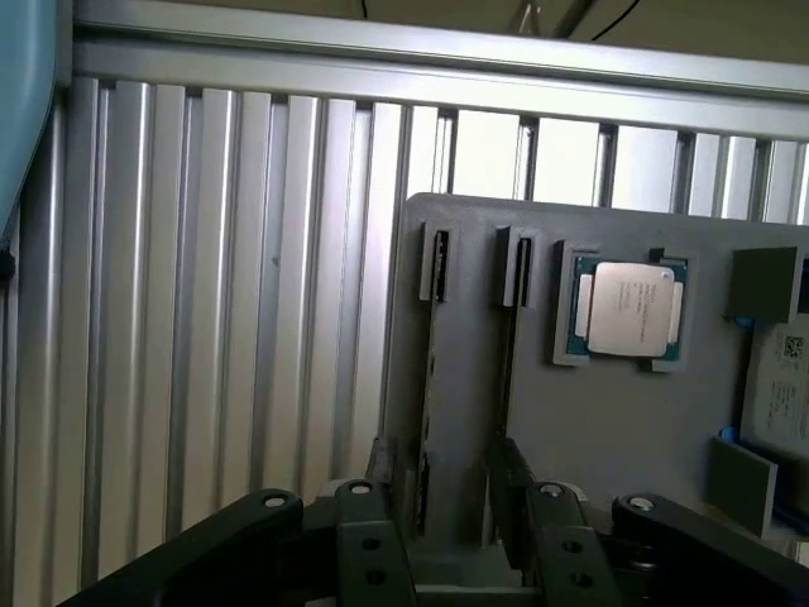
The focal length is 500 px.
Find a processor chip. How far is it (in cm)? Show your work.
Pixel: (633, 294)
Edge pixels: (628, 356), (633, 264)
Size in pixels = sqrt((633 - 628)^2 + (356 - 264)^2) = 92 px
Physical size: about 4.2 cm
Depth = focal length * physical size / size in pixels = 500 * 4.2 / 92 = 22.8 cm
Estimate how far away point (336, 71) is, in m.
0.234
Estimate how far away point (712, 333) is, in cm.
24.2
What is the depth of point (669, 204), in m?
0.244
